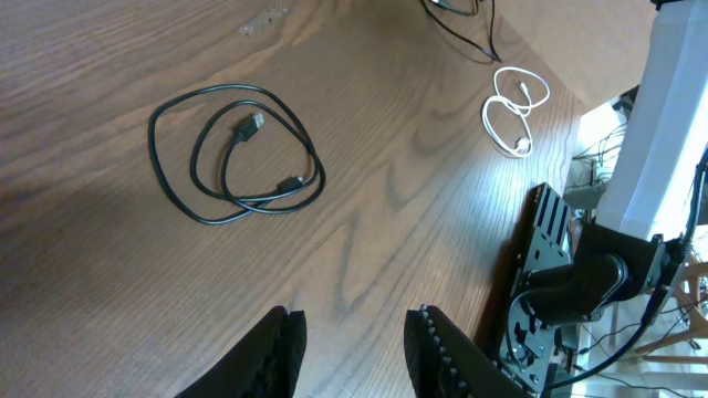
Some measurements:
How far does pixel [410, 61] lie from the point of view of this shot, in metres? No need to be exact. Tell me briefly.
The distance from the camera to pixel [410, 61] is 0.53 m.

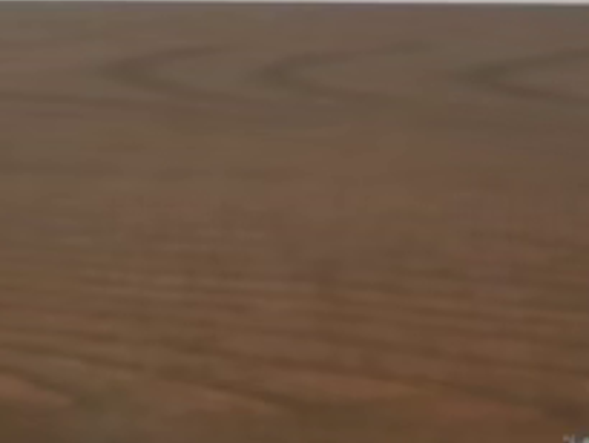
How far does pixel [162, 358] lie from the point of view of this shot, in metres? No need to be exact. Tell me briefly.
The distance from the camera to pixel [162, 358] is 0.34 m.

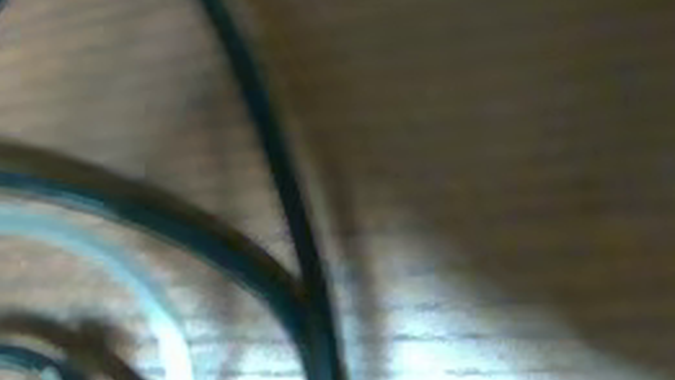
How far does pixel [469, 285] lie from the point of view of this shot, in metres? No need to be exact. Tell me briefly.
The distance from the camera to pixel [469, 285] is 0.13 m.

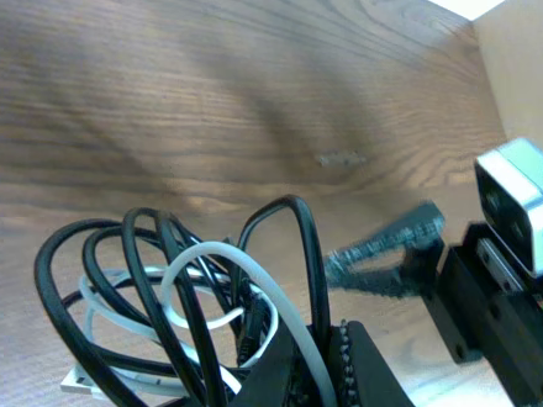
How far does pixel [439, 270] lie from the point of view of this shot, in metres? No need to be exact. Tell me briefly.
The distance from the camera to pixel [439, 270] is 0.23 m.

